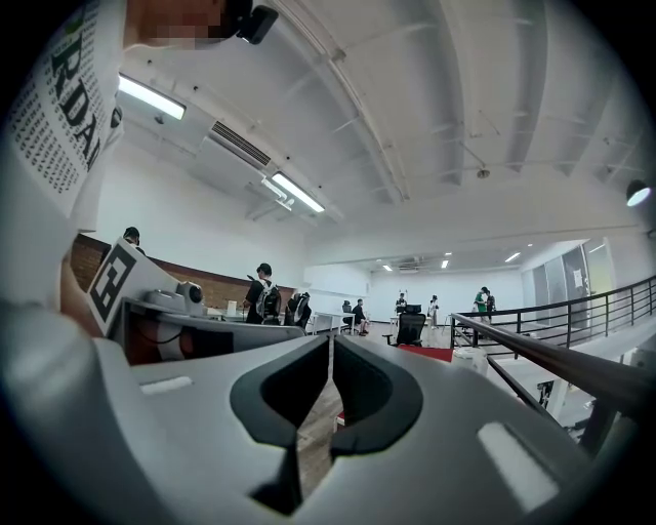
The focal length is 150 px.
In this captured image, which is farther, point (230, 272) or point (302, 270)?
point (302, 270)

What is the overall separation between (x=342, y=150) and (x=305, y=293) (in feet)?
8.033

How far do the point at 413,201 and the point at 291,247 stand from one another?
3.085 m

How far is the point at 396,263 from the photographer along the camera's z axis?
5.330 meters

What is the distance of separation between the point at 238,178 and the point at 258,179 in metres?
0.315

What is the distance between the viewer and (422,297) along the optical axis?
5.316m

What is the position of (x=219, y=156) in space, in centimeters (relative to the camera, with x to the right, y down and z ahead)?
(-140.9, -132.0, 148.7)

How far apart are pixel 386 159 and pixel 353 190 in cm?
101.4

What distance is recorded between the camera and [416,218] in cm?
277.2

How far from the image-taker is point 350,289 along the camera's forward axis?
5.776 m

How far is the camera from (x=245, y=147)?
1.446 meters

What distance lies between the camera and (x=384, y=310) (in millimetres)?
5738

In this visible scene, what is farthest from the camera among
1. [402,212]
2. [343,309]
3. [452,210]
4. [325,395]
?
[343,309]

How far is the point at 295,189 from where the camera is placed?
7.291ft

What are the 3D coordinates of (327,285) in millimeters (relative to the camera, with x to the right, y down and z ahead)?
(-104, 827, 4943)

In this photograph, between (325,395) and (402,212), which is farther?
(402,212)

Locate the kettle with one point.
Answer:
(472,357)

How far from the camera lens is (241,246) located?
290.2 cm
